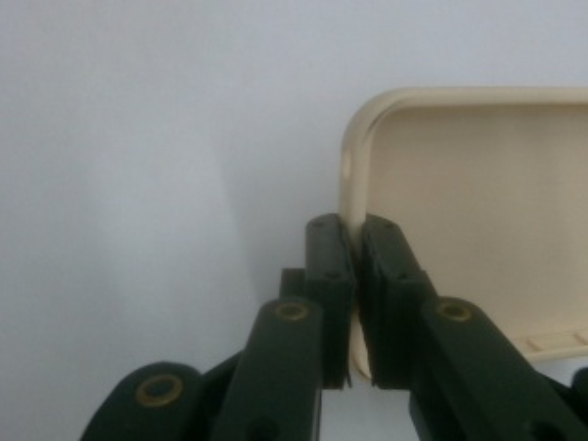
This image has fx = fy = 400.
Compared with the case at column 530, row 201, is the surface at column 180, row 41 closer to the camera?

No.

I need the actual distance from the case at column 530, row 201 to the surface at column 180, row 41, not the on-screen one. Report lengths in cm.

~14 cm

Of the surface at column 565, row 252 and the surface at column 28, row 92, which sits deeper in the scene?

The surface at column 28, row 92 is more distant.

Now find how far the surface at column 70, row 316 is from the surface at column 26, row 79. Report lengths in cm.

They're about 9 cm apart.

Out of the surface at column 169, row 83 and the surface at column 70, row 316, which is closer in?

Should be the surface at column 70, row 316.

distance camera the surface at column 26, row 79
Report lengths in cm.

The depth is 14 cm.

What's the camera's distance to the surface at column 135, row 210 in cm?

The camera is 14 cm from the surface at column 135, row 210.

